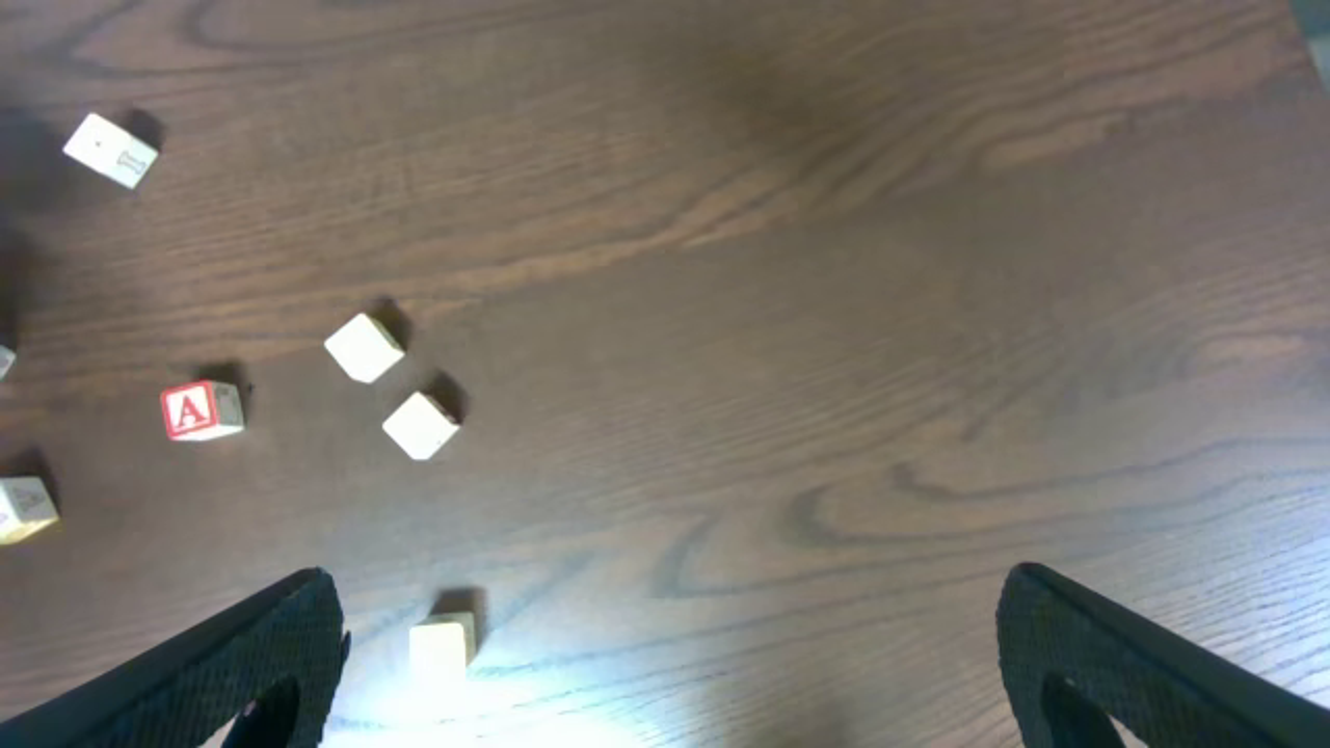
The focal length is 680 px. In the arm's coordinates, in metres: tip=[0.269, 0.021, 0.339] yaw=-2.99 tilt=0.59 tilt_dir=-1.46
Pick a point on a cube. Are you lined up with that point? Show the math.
Cube: at (200, 406)
Where the gripper would land: (646, 511)
Gap right in the image ≈ -0.274 m
Gap up in the image ≈ 0.061 m
Image right, in the arm's axes = (cos(yaw), sin(yaw)) = (cos(-2.99), sin(-2.99)) = (-0.989, -0.151)
Image up, in the arm's axes = (-sin(yaw), cos(yaw)) = (0.151, -0.989)
Move = gap right * image right + gap up * image up = -0.274 * (-0.989, -0.151) + 0.061 * (0.151, -0.989) = (0.280, -0.019) m
Goal = tip + move = (0.269, 0.021) + (0.280, -0.019) = (0.549, 0.002) m
Distance to move = sqrt(0.280^2 + (-0.019)^2) = 0.281 m
Lined up (within 0.02 m)? 0.281 >= 0.02, so no
